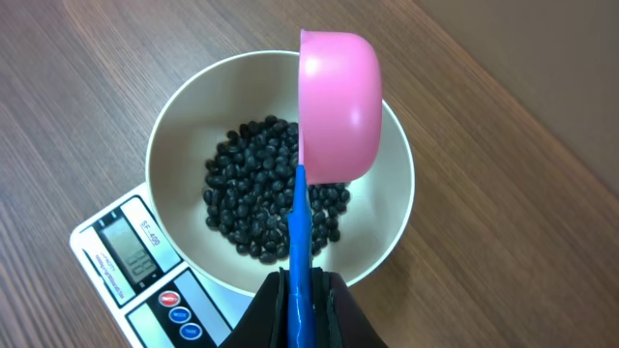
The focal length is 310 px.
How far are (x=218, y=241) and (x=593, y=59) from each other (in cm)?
39.7

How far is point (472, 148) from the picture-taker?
0.352 meters

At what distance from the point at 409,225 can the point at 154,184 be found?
9.09 inches

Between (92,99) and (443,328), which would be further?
(92,99)

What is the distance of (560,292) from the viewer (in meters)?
0.307

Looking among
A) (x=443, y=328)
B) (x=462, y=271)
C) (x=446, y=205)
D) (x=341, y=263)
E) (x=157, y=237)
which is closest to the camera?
(x=341, y=263)

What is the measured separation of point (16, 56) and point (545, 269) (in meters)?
0.565

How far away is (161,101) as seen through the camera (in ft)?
1.017

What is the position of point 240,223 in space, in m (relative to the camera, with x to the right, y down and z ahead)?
(-0.048, 0.037, 0.228)

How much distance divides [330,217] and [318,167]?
11.7 cm

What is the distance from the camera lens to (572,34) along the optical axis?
0.315 meters

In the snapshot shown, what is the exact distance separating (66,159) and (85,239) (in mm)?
84

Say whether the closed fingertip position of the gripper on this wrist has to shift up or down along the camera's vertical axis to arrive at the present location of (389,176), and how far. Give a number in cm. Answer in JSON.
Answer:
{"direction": "up", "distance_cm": 3.3}

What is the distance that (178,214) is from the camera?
0.199m

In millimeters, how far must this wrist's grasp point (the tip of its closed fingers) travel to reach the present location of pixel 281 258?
143

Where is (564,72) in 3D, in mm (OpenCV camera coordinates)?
(281, -109, 338)

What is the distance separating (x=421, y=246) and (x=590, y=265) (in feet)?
0.619

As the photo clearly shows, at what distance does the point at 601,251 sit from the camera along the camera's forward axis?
13.04 inches

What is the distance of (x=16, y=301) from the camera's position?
0.233m

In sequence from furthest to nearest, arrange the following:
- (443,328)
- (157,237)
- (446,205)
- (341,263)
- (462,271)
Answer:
1. (446,205)
2. (462,271)
3. (443,328)
4. (157,237)
5. (341,263)

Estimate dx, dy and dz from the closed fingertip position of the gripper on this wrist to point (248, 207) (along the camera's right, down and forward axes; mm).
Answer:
(-43, -10, 137)

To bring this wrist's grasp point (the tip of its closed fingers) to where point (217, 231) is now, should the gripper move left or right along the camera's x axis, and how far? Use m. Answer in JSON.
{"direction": "left", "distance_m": 0.064}

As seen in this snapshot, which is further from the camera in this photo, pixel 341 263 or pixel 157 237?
pixel 157 237

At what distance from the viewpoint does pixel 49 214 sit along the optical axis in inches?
10.13

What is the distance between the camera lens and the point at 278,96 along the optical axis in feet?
0.839

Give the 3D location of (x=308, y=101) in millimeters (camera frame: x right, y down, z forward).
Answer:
(1, -29, 127)

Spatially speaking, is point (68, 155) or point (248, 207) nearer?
point (248, 207)
